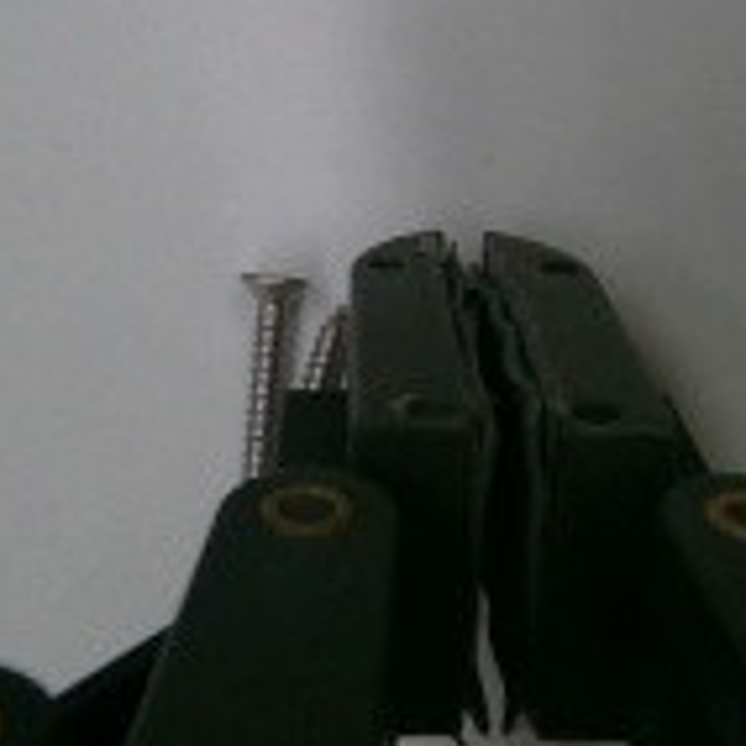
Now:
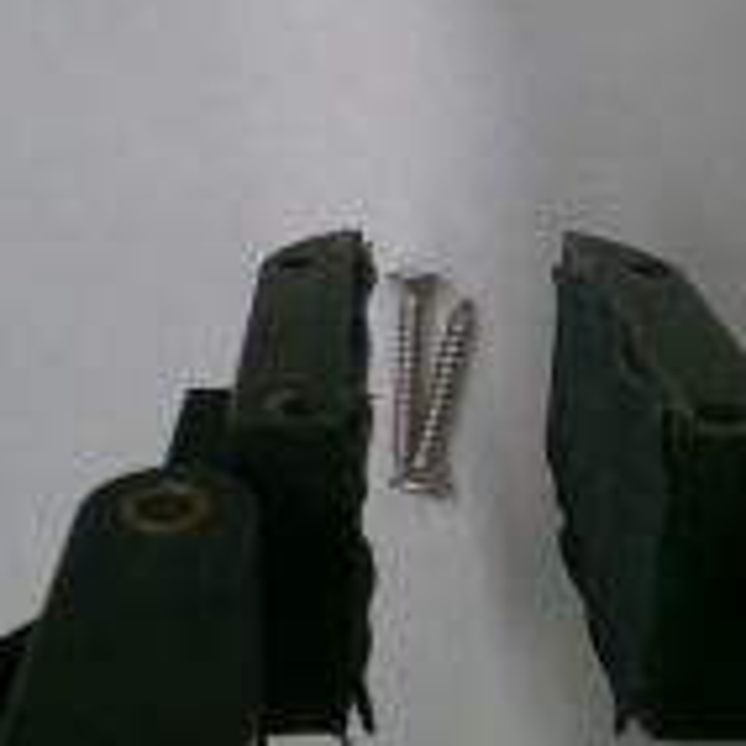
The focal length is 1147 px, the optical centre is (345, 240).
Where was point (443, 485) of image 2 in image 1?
hidden
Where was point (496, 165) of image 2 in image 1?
[392, 136]
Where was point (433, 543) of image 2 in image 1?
hidden
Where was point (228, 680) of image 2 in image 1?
on the gripper
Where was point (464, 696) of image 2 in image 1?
out of view
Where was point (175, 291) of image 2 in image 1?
out of view
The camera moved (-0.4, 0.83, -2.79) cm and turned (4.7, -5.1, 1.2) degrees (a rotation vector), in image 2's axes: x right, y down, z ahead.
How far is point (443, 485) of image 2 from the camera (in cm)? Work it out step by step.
Match in image 1: hidden, so can't triangulate
Estimated depth ≈ 13.7 cm
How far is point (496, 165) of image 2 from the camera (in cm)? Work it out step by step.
Match in image 1: (392, 136)
Lens distortion: small
Without the rotation = (392, 136) rotated by (-4.7, 5.1, -1.2) degrees = (493, 228)
Parallax in y = 228 − 165 = 63 px
Pixels from centre = 228 − 240 = -12 px
Depth = (focal length × move down − pixels from centre × move ahead) / parallax = (1147 × 0.83 − (-12) × (-2.79)) / 63 = (952.01 − 33.48) / 63 = 918.53 / 63 = 14.6 cm
